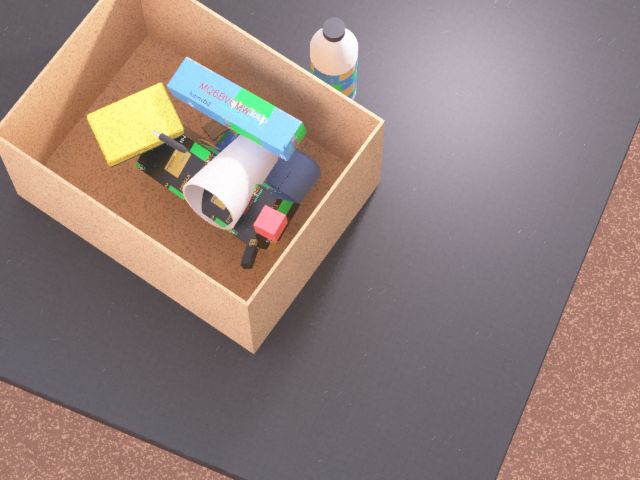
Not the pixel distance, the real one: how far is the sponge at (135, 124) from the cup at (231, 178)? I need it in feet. around 0.5 feet
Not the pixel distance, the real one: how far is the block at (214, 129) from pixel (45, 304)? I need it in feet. around 1.1 feet
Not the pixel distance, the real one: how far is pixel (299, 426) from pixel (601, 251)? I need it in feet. around 3.7 feet
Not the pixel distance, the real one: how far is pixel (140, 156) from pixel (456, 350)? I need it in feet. around 1.6 feet
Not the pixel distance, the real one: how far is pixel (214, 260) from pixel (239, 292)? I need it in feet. around 0.2 feet
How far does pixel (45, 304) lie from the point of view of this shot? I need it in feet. around 8.3 feet
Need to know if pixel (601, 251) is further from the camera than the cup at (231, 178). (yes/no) yes
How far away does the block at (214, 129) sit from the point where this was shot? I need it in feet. around 8.3 feet
